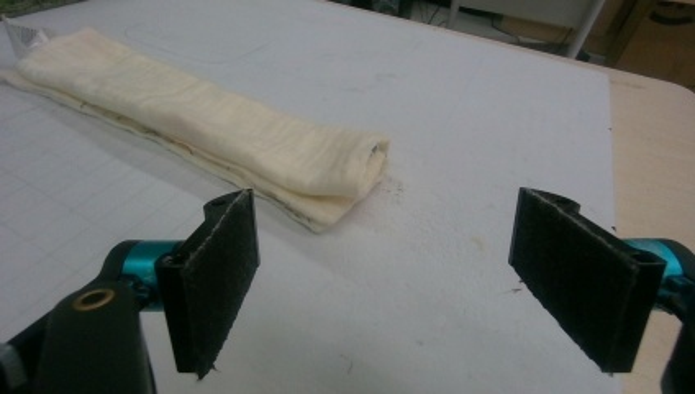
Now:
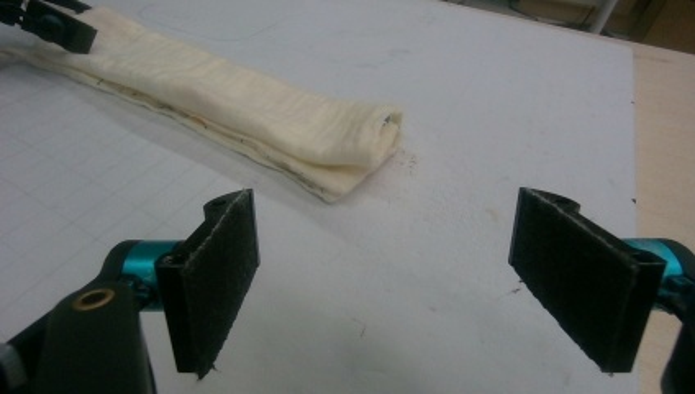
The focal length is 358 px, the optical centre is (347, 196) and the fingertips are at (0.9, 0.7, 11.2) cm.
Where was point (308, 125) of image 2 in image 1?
[296, 153]
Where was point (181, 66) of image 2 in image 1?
[167, 91]
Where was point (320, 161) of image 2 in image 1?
[307, 191]
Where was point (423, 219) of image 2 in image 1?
[410, 248]
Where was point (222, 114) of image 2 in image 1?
[208, 141]
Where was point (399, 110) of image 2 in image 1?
[386, 139]
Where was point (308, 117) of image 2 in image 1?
[296, 145]
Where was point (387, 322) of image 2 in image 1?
[375, 358]
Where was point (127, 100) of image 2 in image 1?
[111, 124]
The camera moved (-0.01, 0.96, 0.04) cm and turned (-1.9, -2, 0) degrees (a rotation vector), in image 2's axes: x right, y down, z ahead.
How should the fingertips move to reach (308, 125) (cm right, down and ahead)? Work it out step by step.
Match in image 1: (296, 153)
Lens distortion: small
Corrected for the turn = (296, 153) rotated by (1.9, 2, 0) degrees = (308, 141)
Disparity in y = 141 − 125 = 16 px
Pixels from centre = 141 − 196 = -55 px
Depth = (focal length × move down − pixels from centre × move ahead) / disparity = (358 × 0.96 − (-55) × 0.04) / 16 = (343.68 − (-2.2)) / 16 = 345.88 / 16 = 21.6 cm
Right of the camera = (x − centre x) × depth / focal length = (308 − 347) × 21.6 / 358 = -2.4 cm
Down from the camera = (y − centre y) × depth / focal length = (125 − 196) × 21.6 / 358 = -4.3 cm
Offset = (right, down, depth) − fingertips = (-2.4, -4.3, 21.6) − (0.9, 0.7, 11.2) = (-3.3, -5.0, 10.4) cm
Between the fingers? no
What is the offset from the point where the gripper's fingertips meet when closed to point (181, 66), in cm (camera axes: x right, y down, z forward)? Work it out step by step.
Match in image 1: (167, 91)
Lens distortion: small
Corrected for the turn = (167, 91) rotated by (1.9, 2, 0) degrees = (181, 80)
Disparity in y = 80 − 66 = 14 px
Pixels from centre = 80 − 196 = -116 px
Depth = (focal length × move down − pixels from centre × move ahead) / disparity = (358 × 0.96 − (-116) × 0.04) / 14 = (343.68 − (-4.64)) / 14 = 348.32 / 14 = 24.9 cm
Right of the camera ≈ -11.7 cm
Down from the camera ≈ -9.1 cm
Offset = (right, down, depth) − fingertips = (-11.7, -9.1, 24.9) − (0.9, 0.7, 11.2) = (-12.6, -9.8, 13.7) cm
Between the fingers? no
